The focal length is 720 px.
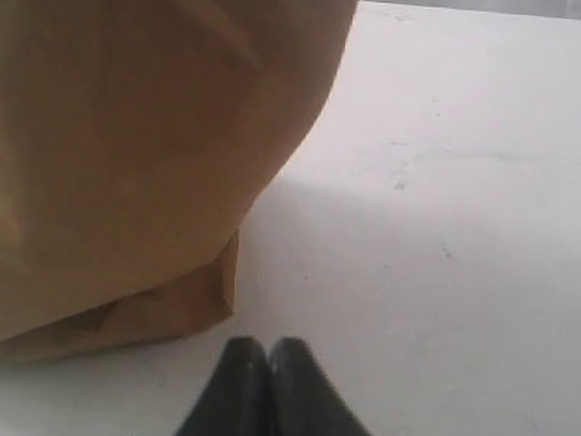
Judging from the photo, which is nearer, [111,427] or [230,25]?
[230,25]

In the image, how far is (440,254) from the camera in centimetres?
40.7

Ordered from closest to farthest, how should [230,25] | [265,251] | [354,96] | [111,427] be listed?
[230,25] → [111,427] → [265,251] → [354,96]

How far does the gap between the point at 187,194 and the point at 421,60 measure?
15.11 inches

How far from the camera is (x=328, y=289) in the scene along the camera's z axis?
1.265ft

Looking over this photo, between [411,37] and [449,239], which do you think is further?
[411,37]

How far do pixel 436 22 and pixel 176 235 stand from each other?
0.46 meters

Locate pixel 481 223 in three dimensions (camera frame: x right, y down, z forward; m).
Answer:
(0.111, 0.003, 0.428)

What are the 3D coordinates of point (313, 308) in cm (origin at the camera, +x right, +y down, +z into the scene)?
(1.2, 4.7, 37.4)

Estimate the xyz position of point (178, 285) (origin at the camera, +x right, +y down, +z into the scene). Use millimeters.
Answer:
(-53, 32, 337)

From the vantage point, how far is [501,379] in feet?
1.10

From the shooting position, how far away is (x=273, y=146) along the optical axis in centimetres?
27.0

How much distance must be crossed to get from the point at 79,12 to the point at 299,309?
20.4 centimetres

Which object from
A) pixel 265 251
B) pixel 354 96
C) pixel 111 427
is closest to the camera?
pixel 111 427

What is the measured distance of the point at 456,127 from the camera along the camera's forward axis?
1.698ft

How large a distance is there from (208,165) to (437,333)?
15.9 centimetres

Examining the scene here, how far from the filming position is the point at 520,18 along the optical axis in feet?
2.19

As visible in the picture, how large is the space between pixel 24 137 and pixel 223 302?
152 mm

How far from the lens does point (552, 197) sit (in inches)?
17.60

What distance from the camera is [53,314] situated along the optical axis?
301 mm

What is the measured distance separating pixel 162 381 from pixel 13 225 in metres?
0.11

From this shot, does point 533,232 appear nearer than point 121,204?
No

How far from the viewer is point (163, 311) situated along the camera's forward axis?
344mm
